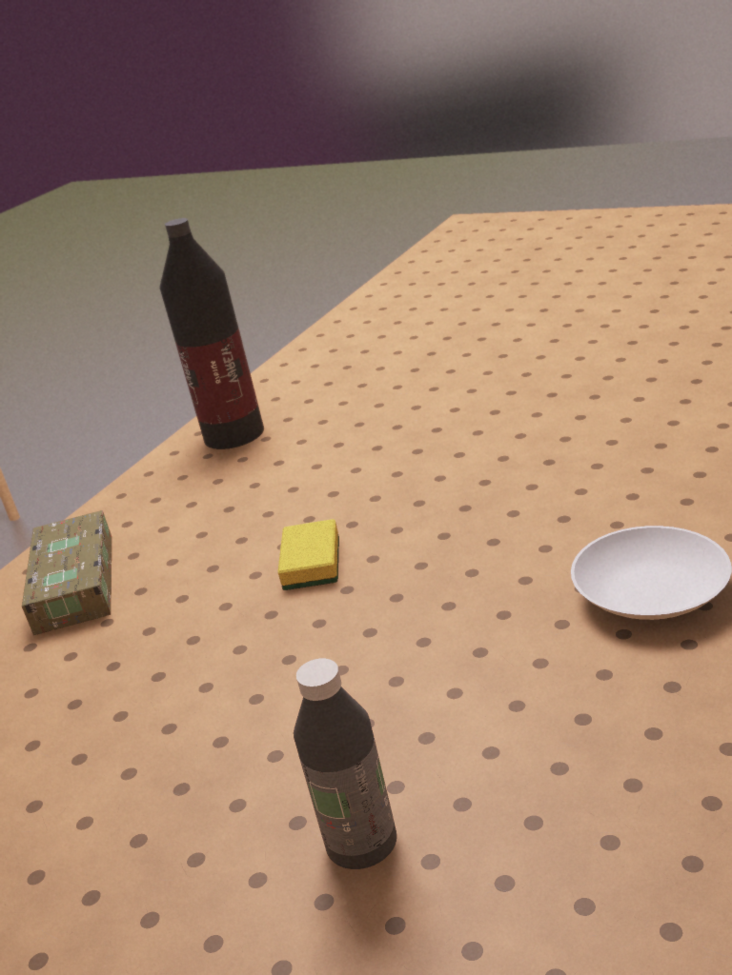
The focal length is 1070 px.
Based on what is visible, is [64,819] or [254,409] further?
[254,409]

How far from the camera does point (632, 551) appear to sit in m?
1.08

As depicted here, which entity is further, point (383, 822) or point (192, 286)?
point (192, 286)

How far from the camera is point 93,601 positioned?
3.813 ft

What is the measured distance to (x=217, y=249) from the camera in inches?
191.53

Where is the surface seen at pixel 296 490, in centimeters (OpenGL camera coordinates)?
(-8.7, -0.4, -134.6)

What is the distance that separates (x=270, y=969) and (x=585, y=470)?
0.70 m

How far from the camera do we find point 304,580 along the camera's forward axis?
3.759ft

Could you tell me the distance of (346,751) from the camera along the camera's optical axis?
75.1cm

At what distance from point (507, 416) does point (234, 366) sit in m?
0.37

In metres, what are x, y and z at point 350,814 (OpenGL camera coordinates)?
(-0.011, -0.238, -0.778)

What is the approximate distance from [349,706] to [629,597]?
1.249ft

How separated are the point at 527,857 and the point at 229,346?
847 millimetres

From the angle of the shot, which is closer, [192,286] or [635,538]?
[635,538]

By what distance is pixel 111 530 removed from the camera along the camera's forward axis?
1.34m

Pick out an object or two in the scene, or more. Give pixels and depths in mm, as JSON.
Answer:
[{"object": "bottle", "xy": [342, 769], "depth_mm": 757}, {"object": "box", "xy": [69, 573], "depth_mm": 1188}]

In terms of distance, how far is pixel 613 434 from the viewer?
4.336 ft

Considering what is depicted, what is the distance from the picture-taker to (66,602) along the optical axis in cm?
115.6
